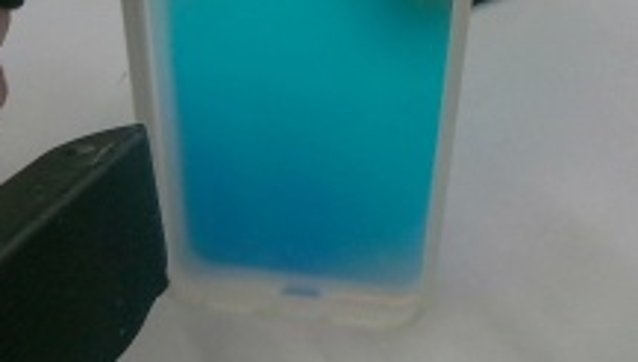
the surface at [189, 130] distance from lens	0.17 meters
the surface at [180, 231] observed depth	0.18 meters
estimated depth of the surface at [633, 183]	0.19 meters
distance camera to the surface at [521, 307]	0.19 meters
